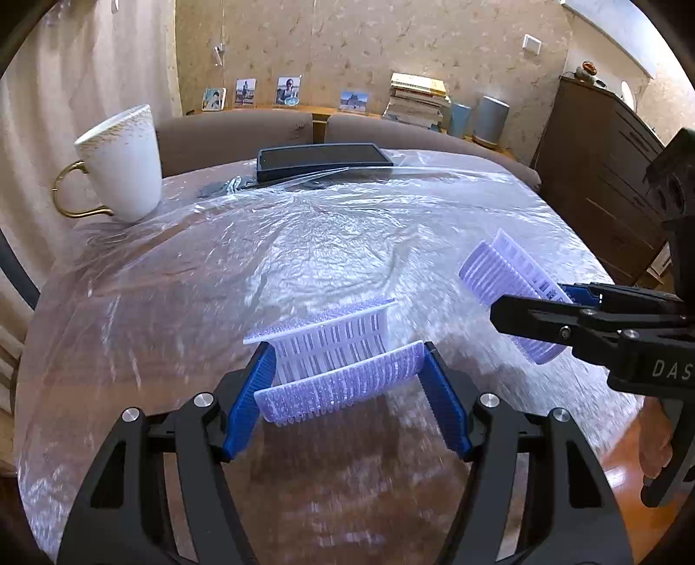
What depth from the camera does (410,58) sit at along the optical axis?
84.6cm

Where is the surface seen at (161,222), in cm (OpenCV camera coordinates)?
(-18.1, -6.0, 21.3)

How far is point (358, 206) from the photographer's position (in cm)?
24.4

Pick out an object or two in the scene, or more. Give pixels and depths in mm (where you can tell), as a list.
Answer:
- dark tablet [322, 161]: 274 mm
- dresser [608, 174]
- round table [174, 304]: 158 mm
- gold handle [54, 191]

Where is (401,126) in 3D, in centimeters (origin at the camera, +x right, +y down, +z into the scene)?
(21.8, -60.6, 88.7)

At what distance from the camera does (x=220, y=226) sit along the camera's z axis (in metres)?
0.213

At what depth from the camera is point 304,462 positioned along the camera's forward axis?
10.8cm

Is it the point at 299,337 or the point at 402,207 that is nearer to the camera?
the point at 299,337

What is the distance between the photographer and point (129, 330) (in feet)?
0.458

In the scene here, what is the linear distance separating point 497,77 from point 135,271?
139.4cm

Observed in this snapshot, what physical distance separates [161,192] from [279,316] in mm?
233

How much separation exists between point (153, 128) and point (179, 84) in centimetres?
154.9

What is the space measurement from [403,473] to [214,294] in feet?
0.524

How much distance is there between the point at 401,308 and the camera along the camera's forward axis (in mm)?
173

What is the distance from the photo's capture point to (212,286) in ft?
0.563

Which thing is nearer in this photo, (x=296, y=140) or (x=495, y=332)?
(x=495, y=332)

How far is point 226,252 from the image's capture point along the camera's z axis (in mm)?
194

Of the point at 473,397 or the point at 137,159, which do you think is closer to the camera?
the point at 473,397
